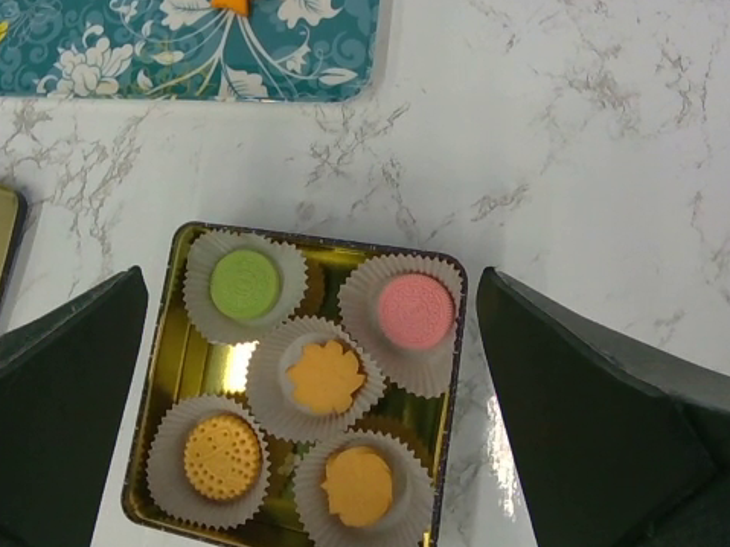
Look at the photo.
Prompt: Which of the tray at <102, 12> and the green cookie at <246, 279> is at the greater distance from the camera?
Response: The tray sits farther back.

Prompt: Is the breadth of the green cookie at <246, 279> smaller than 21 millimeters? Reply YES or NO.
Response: NO

